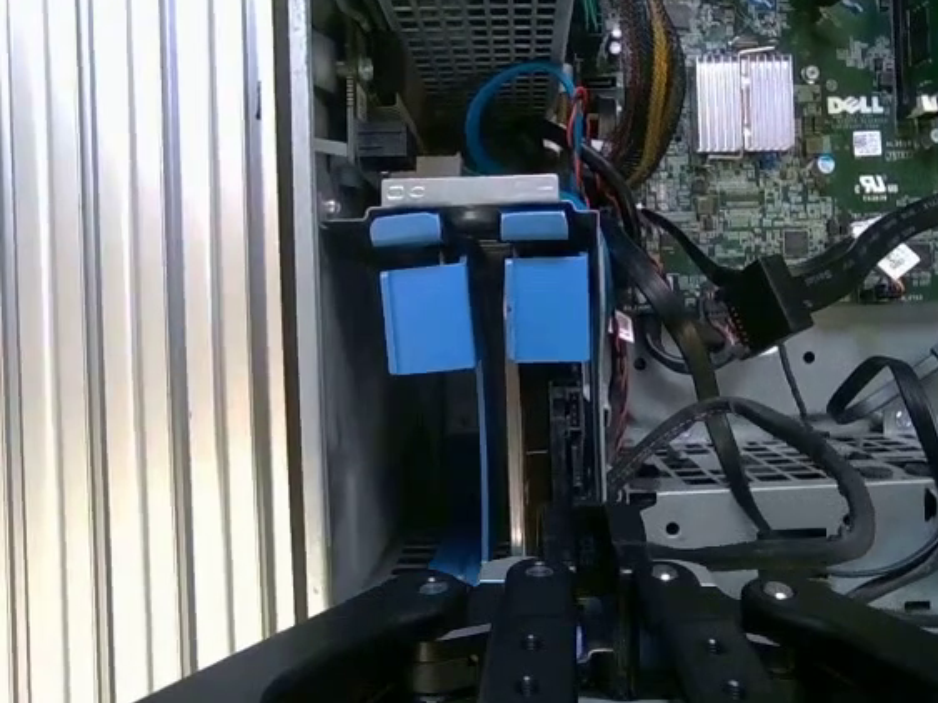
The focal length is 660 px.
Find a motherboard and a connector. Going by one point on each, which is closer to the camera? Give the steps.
Motherboard: pixel (872, 152), depth: about 30.1 cm
Connector: pixel (763, 295), depth: about 27.2 cm
Depths: 27.2 < 30.1
Closer: connector
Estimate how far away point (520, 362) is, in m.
0.163
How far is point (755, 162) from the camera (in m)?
0.300
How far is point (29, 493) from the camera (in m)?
0.314
